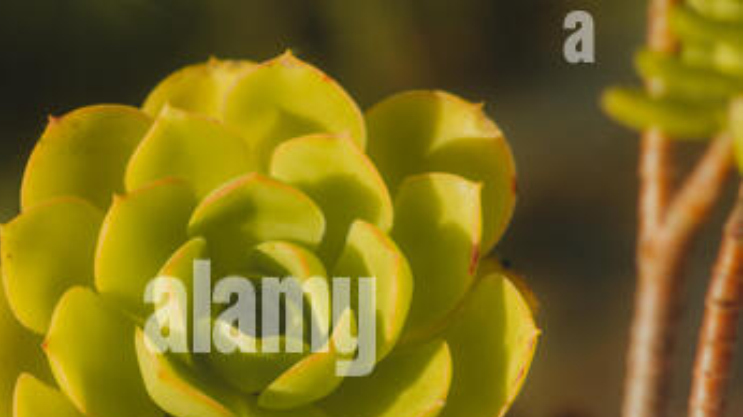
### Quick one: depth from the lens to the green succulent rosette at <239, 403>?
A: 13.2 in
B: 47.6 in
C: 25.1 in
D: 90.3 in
A: 13.2 in

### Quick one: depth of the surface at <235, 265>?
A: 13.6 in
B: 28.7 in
A: 13.6 in

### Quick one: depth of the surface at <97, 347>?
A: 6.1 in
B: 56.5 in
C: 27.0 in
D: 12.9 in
D: 12.9 in

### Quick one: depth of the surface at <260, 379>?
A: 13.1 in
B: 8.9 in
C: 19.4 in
A: 13.1 in

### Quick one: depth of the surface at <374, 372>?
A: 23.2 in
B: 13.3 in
B: 13.3 in

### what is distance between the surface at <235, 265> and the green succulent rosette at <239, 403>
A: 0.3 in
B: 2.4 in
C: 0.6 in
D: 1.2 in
D: 1.2 in

